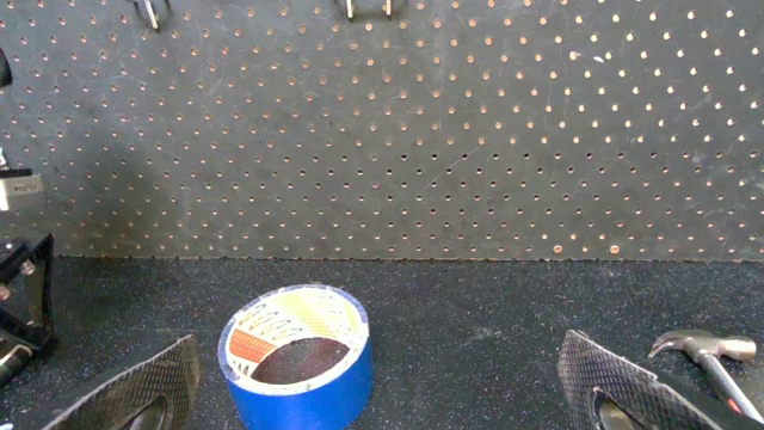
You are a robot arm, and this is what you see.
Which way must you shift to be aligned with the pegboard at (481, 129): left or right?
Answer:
right
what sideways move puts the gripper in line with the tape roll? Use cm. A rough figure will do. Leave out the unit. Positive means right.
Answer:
-7
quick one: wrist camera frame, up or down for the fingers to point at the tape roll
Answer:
down
